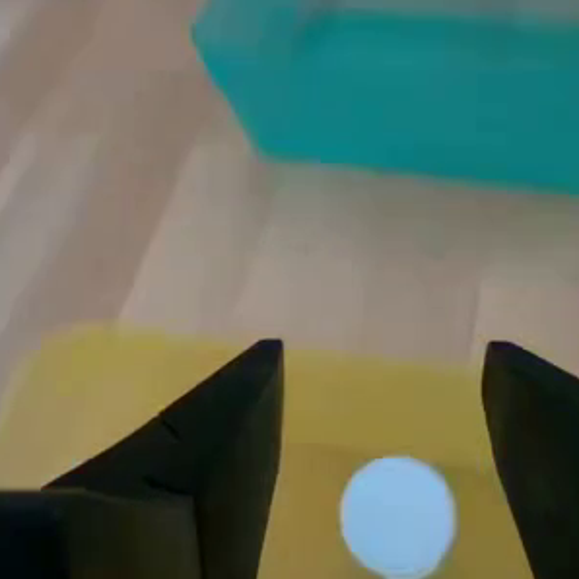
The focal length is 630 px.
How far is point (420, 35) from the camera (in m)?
0.322
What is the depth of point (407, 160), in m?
0.270
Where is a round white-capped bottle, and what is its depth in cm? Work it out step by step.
Location: (397, 515)
Endpoints: (340, 521), (457, 521)
Span in pixels = 457 − 340 = 117 px
Physical span ≈ 2.7 cm
Depth = focal length × physical span ÷ span in pixels = 630 × 2.7 ÷ 117 = 14.5 cm
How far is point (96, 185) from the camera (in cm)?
29.9
